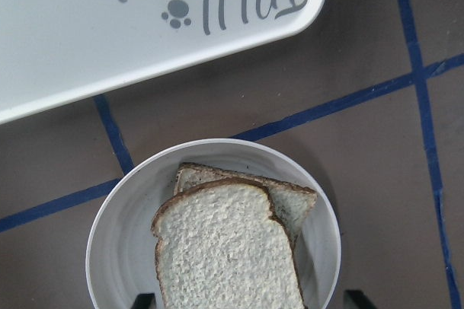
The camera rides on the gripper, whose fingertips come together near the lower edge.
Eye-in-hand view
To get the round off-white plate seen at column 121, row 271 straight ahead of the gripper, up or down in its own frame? Down
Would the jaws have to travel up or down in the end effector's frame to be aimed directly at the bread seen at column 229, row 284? Down
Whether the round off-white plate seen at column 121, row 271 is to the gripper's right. No
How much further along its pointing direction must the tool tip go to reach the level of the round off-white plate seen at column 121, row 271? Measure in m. 0.124 metres
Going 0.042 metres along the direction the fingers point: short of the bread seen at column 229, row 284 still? Yes
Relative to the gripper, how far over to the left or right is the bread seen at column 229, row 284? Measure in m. 0.006 metres to the left
